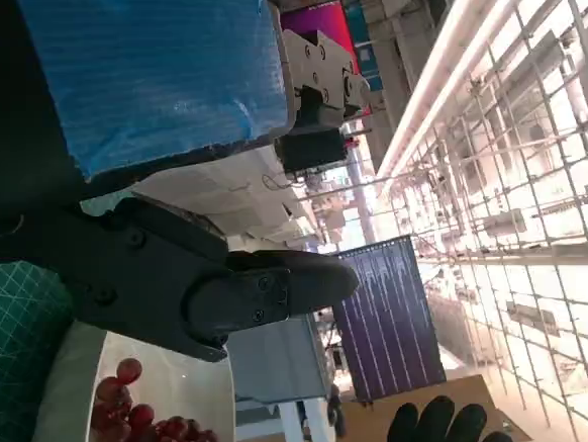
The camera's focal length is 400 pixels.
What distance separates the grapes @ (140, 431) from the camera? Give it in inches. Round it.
11
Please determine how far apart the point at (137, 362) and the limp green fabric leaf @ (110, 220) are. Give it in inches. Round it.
Not in view
